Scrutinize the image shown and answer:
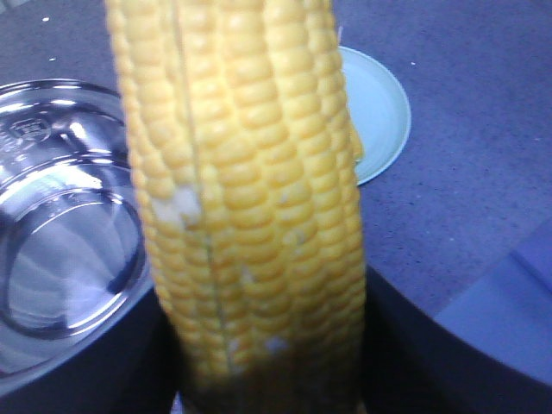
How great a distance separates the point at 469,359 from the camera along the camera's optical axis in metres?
0.074

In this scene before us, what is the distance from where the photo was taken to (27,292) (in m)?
0.386

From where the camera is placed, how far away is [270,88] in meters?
0.076

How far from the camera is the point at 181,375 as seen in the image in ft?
0.330

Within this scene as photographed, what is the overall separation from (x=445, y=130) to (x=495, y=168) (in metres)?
0.068

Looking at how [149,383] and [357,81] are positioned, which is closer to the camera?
[149,383]

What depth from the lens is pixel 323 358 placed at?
0.305 feet

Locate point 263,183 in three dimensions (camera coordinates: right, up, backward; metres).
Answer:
(-0.001, 0.002, -0.079)

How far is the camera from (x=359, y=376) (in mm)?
102

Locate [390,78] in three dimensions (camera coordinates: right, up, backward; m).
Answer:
(0.146, 0.133, -0.506)

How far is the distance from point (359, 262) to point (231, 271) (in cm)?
2.9

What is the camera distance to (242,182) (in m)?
0.078

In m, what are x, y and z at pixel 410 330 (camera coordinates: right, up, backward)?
(0.028, -0.027, -0.084)

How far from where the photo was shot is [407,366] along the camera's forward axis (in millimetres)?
77

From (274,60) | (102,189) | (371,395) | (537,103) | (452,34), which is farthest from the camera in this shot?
(452,34)

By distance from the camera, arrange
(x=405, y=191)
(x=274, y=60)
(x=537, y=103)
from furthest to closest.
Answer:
(x=537, y=103)
(x=405, y=191)
(x=274, y=60)

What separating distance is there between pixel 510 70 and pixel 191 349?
1.908 ft

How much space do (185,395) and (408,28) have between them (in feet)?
1.913

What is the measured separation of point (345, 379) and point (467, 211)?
0.403 meters

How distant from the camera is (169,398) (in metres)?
0.097

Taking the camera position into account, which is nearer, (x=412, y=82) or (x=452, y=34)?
(x=412, y=82)

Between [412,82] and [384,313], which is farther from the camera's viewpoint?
[412,82]

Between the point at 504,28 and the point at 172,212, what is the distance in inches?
25.08
